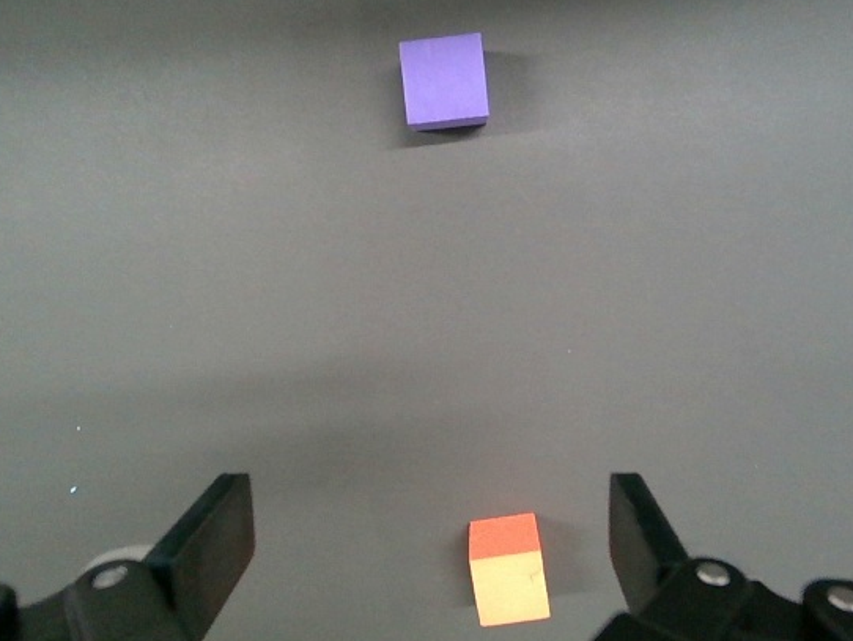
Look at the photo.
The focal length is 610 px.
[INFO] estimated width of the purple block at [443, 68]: 6.2cm
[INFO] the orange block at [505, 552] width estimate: 5.9cm
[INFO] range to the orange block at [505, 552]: 52.1cm
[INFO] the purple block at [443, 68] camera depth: 45.3cm
